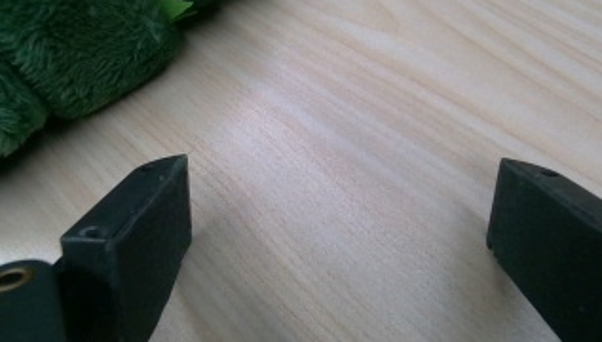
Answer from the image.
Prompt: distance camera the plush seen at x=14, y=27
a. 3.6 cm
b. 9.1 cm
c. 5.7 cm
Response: b

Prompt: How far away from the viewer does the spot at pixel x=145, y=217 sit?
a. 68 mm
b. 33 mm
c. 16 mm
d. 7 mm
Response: a

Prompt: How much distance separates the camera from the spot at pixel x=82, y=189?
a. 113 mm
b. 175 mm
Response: a

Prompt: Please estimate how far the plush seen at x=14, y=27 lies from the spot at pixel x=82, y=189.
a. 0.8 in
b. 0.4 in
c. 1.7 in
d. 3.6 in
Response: c

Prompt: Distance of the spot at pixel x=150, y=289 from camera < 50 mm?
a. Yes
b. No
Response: b

